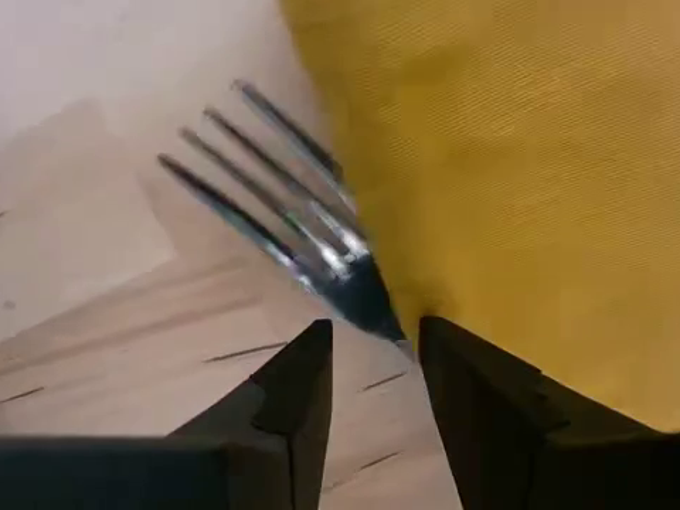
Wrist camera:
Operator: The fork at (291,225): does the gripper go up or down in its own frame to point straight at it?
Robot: Shift up.
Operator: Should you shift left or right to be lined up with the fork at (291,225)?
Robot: For the fork at (291,225), it's left.
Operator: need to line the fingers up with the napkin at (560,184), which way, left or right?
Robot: Confirmed: right.
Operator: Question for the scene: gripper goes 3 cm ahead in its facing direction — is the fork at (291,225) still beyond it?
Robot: no
